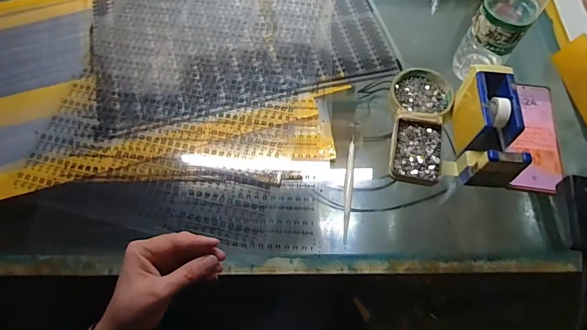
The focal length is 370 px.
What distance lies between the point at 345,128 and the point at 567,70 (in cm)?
33.5

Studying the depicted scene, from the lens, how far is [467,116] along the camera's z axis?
0.458 meters

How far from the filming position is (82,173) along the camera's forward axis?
475 mm

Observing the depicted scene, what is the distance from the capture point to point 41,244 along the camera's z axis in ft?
1.482

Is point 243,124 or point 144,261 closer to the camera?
point 144,261

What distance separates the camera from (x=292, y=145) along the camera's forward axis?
478mm

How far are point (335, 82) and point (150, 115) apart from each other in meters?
0.264

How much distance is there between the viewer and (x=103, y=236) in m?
0.453

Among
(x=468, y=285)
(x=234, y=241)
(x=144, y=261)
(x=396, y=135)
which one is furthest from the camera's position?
(x=468, y=285)

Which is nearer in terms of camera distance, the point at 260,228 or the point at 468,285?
the point at 260,228

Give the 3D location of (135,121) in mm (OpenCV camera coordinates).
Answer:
(-217, -61, 505)

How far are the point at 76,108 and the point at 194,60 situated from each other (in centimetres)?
17.7

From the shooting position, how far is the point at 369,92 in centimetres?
73.9

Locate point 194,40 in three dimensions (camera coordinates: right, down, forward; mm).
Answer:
(-154, -194, 571)

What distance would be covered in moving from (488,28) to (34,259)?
617 millimetres

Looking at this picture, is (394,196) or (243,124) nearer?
(243,124)

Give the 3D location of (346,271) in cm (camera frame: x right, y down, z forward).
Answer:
(6.1, 12.4, 42.6)

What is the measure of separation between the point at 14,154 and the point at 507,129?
2.035 ft

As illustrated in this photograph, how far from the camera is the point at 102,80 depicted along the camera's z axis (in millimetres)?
540

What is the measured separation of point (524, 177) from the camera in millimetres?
462

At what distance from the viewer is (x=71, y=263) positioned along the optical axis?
43.7 cm

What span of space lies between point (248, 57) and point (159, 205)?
0.252 m

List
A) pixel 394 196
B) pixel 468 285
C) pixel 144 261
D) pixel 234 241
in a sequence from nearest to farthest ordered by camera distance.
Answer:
pixel 144 261 → pixel 234 241 → pixel 394 196 → pixel 468 285
